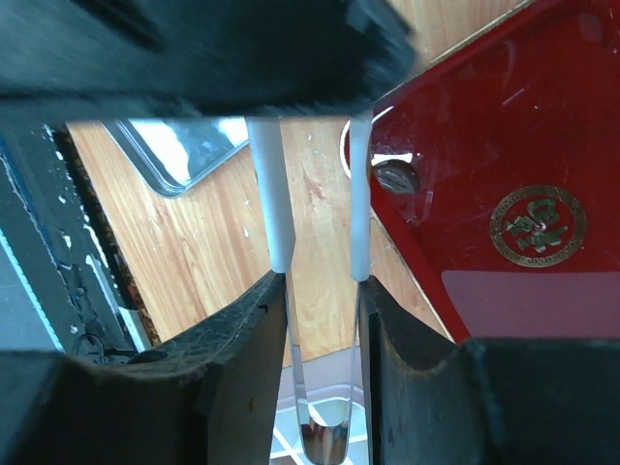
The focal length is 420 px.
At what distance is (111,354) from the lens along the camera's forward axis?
46.1 cm

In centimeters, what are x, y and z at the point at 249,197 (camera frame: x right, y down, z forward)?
(-4.5, -2.7, 32.0)

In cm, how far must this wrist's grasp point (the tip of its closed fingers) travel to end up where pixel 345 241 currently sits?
15.8

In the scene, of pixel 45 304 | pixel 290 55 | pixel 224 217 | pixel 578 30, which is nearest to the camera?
pixel 290 55

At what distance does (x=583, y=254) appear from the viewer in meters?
0.246

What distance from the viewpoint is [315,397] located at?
33.3 cm

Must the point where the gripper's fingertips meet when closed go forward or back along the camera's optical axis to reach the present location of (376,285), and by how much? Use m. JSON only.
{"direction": "back", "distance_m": 0.025}

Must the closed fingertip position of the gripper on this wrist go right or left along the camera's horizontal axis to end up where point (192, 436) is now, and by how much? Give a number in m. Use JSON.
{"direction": "left", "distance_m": 0.021}

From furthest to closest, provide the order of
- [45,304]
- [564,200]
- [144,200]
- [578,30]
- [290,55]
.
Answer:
[45,304], [144,200], [564,200], [578,30], [290,55]

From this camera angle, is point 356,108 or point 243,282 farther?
point 243,282

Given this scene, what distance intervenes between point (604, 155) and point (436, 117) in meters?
0.096

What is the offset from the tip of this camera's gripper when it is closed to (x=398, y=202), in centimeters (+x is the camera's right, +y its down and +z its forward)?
(5.5, -3.7, 12.6)

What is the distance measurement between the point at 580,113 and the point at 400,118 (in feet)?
0.329

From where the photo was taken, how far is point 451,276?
28.4cm

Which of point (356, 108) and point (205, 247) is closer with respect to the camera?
point (356, 108)

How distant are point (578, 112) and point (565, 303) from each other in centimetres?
12.3

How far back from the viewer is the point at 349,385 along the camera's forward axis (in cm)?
32.7

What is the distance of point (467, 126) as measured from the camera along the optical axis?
24.2 cm

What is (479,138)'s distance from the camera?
24.2cm

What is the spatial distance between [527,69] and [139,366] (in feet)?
0.780

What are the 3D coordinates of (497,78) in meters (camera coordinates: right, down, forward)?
(0.106, -0.087, 0.226)

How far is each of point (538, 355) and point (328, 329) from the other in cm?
32.0

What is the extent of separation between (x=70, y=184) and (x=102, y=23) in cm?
38.2

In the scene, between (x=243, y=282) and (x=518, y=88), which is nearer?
(x=518, y=88)

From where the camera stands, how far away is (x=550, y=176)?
23.6cm

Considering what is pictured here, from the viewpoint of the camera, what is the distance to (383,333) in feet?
0.286

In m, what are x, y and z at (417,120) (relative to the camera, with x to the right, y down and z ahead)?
(0.066, -0.069, 0.251)
